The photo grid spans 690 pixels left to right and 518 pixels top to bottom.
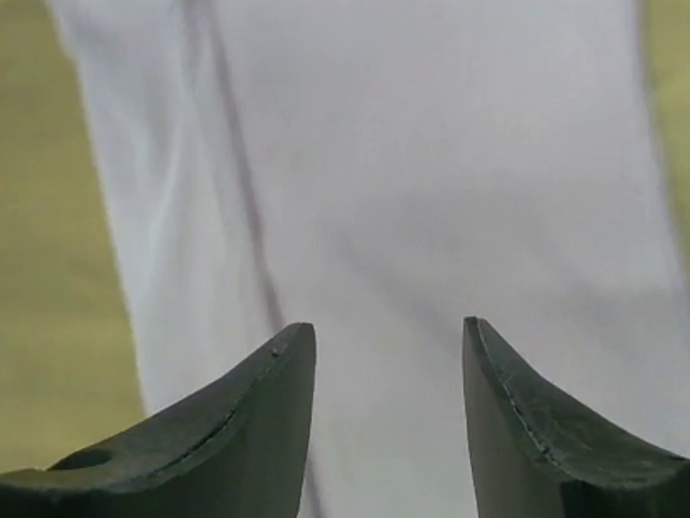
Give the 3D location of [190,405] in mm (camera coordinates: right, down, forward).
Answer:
(-22, 21, 98)

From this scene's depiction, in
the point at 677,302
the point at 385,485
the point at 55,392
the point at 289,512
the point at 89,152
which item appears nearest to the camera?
the point at 289,512

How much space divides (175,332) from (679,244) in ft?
0.794

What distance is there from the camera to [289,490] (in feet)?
0.378

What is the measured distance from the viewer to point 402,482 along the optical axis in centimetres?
29.3

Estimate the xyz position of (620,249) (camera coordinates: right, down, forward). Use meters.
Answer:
(0.102, -0.004, 0.235)

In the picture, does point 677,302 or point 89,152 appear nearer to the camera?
point 677,302

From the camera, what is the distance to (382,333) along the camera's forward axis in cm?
28.8

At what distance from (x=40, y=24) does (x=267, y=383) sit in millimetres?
339

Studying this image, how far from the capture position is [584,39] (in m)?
0.232

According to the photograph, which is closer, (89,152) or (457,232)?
(457,232)

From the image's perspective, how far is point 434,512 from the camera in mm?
287

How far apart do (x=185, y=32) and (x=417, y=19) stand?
121mm

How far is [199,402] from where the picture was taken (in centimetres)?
9.8

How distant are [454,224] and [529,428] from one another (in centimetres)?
18.8

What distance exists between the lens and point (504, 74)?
0.812 ft

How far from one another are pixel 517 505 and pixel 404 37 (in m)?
0.229

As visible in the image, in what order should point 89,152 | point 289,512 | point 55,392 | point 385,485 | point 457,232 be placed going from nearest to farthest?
point 289,512 → point 457,232 → point 385,485 → point 89,152 → point 55,392

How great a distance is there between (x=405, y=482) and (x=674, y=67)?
0.202 m

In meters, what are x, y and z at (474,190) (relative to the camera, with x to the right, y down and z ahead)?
(0.052, -0.027, 0.260)

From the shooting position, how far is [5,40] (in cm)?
38.4

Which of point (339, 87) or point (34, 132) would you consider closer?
point (339, 87)

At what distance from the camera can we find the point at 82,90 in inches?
14.17
